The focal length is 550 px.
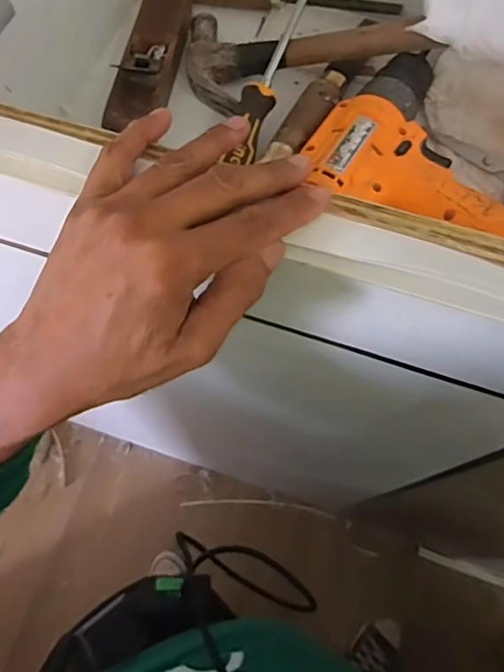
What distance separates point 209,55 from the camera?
16.26 inches

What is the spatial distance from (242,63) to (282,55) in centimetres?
3.4

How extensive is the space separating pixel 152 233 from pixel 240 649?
1.082ft

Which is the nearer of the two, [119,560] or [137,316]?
[137,316]

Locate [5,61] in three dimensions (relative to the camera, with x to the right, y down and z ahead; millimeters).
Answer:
(-166, -185, 349)

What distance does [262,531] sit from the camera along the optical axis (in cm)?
143.8

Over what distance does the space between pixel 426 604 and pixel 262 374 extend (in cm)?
62.6

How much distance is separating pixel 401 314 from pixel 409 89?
7.03 inches

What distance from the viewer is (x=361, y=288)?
0.303m

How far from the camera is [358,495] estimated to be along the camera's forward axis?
1.386 m

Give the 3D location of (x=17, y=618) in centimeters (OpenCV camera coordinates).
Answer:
(-54.1, 63.7, 137.2)

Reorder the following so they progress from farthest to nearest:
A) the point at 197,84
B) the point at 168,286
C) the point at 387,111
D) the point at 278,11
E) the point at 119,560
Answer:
1. the point at 119,560
2. the point at 278,11
3. the point at 197,84
4. the point at 387,111
5. the point at 168,286

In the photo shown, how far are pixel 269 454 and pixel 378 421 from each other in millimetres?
289

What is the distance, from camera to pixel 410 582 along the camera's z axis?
4.351 feet

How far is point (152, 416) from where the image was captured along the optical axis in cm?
147.8

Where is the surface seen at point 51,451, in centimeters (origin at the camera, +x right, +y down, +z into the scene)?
(-51.3, 28.5, 146.3)

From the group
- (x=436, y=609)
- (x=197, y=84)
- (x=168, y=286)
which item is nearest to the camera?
(x=168, y=286)

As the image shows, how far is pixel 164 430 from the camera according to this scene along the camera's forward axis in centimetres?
148.3

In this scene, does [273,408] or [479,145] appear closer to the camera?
[479,145]

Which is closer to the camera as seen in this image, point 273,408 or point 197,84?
point 197,84

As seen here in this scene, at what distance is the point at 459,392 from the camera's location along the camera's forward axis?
4.183 feet

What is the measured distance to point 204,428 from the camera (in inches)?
58.29

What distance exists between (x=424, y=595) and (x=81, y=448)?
0.891 metres
